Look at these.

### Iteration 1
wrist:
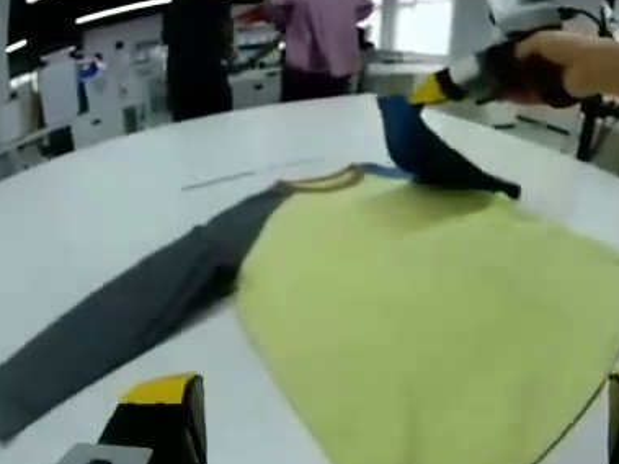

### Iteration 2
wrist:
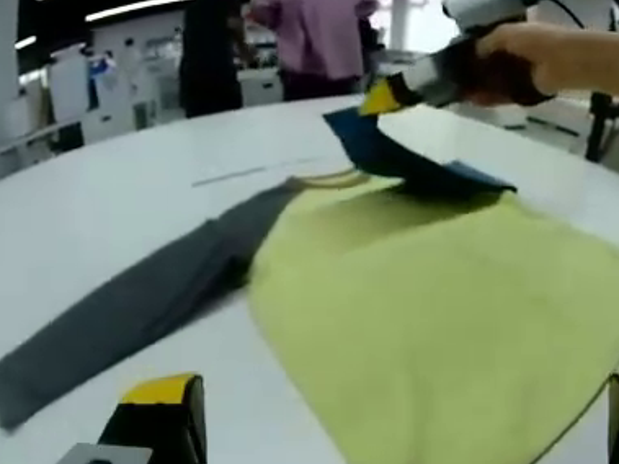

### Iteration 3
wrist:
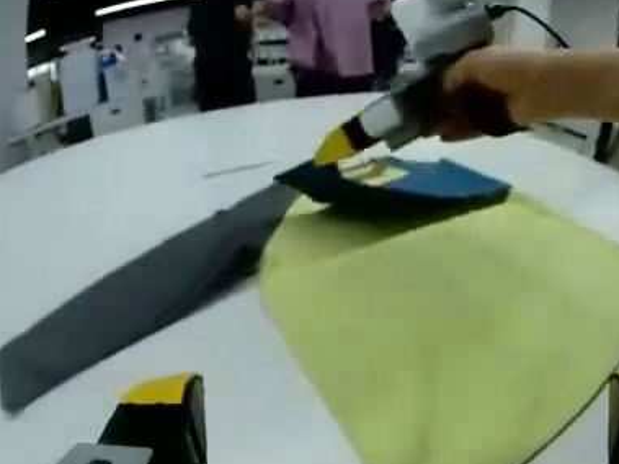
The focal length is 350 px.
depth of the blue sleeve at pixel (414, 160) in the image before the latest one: 0.392 m.
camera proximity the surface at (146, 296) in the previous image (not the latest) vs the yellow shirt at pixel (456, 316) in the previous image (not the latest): The yellow shirt at pixel (456, 316) in the previous image (not the latest).
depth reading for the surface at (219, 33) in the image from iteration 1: 1.704 m.
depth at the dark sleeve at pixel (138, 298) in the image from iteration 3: 0.283 m.
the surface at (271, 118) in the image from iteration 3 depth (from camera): 0.863 m.
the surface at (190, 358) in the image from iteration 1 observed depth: 0.235 m.
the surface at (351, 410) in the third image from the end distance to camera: 0.187 m.
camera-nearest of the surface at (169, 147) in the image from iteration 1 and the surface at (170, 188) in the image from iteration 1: The surface at (170, 188) in the image from iteration 1.
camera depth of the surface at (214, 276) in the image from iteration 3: 0.298 m.
